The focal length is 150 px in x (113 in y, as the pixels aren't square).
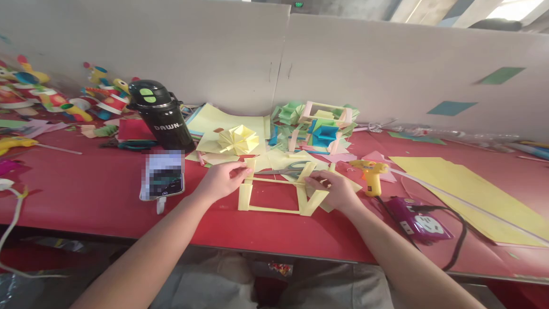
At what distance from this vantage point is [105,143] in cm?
40.7

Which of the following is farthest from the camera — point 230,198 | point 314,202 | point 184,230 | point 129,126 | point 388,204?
point 129,126

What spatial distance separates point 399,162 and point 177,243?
653 mm

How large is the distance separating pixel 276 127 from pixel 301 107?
128mm

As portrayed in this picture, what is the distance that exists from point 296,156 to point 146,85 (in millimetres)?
420

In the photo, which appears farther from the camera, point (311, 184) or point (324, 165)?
point (324, 165)

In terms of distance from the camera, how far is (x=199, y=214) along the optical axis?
238mm

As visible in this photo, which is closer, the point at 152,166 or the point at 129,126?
the point at 152,166

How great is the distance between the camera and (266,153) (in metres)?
0.456

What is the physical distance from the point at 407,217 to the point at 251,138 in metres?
0.405

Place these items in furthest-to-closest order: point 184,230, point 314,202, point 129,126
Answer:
point 129,126, point 314,202, point 184,230

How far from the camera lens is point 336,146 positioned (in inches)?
19.50

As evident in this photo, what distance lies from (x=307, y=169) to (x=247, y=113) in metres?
0.455

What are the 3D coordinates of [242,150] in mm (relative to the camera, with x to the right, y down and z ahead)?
(-90, -16, 408)

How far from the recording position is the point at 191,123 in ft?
1.670

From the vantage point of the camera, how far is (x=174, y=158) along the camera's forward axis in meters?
0.330

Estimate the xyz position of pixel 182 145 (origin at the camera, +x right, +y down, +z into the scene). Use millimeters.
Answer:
(-256, -35, 390)

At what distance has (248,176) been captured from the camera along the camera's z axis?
14.14 inches

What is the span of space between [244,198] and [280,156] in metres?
0.225

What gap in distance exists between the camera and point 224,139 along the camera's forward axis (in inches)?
15.91

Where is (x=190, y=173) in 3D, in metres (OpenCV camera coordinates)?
(-0.214, 0.064, 0.358)

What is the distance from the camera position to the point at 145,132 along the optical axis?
1.361ft
